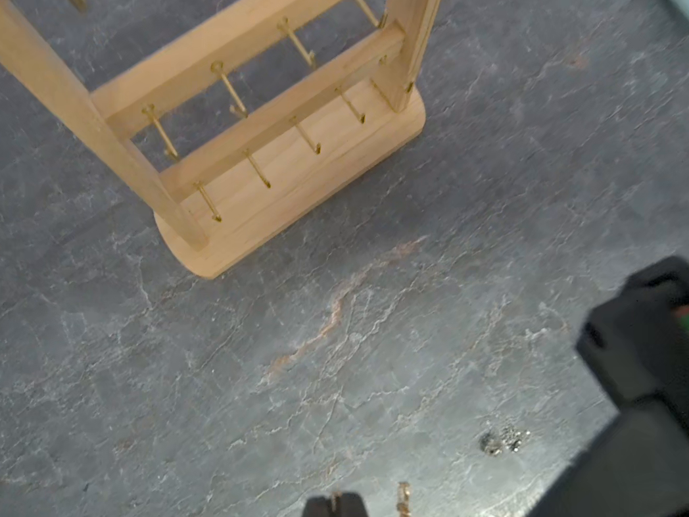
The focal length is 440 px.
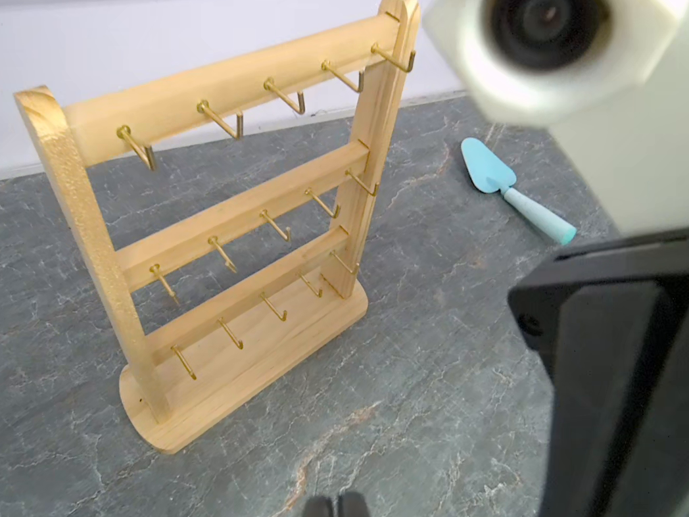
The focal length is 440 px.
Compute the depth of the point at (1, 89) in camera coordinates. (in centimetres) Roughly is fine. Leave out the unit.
49
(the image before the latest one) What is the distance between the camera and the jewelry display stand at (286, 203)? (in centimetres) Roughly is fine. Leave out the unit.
38
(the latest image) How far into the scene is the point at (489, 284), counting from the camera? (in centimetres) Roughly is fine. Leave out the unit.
53
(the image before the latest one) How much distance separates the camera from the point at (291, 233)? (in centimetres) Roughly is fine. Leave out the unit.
39
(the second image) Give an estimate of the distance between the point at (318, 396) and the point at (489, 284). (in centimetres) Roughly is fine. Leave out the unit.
25
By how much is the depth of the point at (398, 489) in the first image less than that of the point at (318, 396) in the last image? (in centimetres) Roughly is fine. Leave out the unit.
7
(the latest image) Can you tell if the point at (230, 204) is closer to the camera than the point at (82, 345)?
yes
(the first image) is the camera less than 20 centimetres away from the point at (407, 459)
no
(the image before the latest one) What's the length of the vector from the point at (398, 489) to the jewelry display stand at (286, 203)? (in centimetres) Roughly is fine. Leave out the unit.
24
